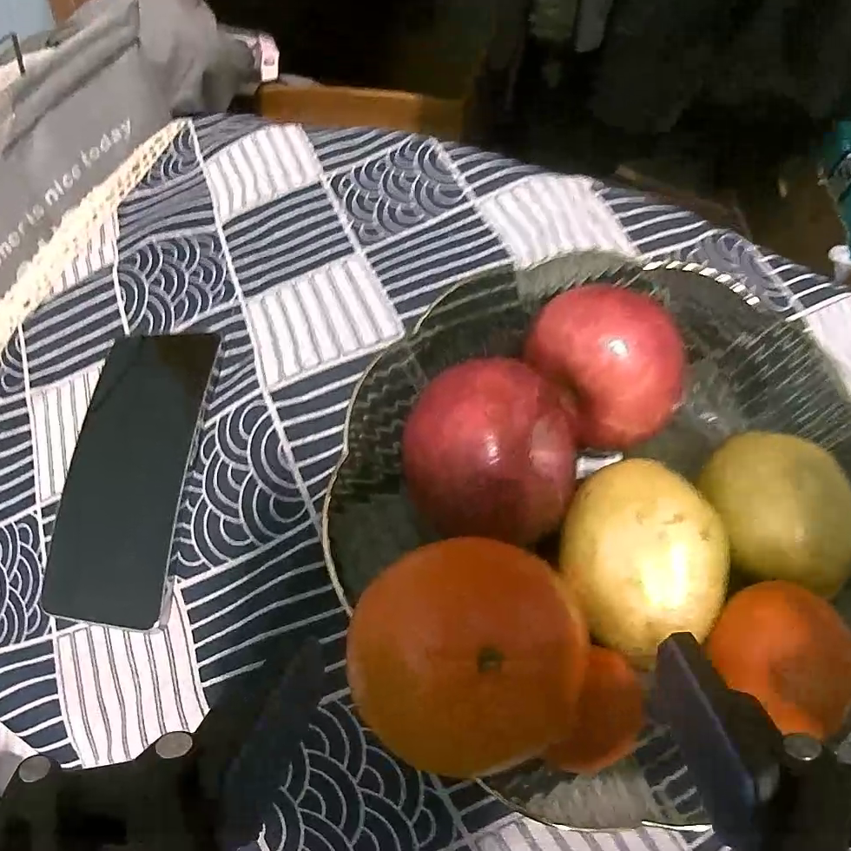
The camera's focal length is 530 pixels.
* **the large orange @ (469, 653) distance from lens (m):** 0.12
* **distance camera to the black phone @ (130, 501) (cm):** 21
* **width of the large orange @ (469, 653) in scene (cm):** 6
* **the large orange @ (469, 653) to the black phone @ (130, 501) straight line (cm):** 19
